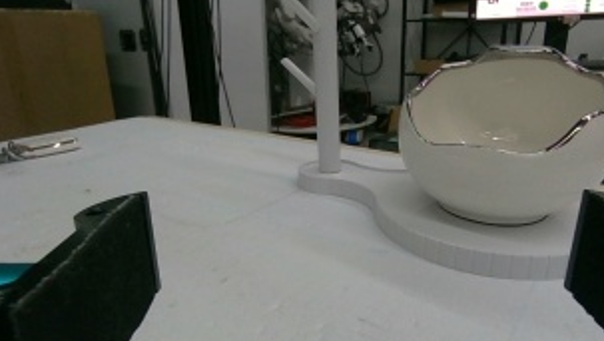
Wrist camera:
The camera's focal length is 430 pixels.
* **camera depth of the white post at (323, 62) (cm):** 36.1
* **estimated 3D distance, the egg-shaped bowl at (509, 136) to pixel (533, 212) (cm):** 8.1
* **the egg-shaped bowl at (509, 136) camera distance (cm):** 31.5
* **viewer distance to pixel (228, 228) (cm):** 31.5
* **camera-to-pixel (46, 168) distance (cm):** 48.2
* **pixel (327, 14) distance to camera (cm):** 35.0
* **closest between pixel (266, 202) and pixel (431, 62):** pixel (266, 202)
